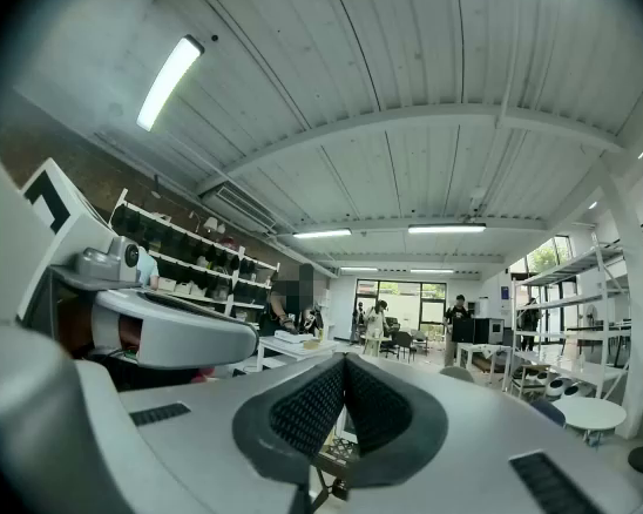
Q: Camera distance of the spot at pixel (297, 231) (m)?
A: The spot at pixel (297, 231) sits about 3.71 m away.
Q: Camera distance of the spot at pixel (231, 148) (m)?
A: The spot at pixel (231, 148) sits about 2.05 m away.
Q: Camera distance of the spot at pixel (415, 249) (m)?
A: The spot at pixel (415, 249) sits about 4.11 m away.
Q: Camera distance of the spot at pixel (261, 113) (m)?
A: The spot at pixel (261, 113) sits about 1.54 m away.
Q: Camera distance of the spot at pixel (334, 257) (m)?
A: The spot at pixel (334, 257) sits about 5.40 m away.
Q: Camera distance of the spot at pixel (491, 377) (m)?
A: The spot at pixel (491, 377) sits about 1.94 m away.
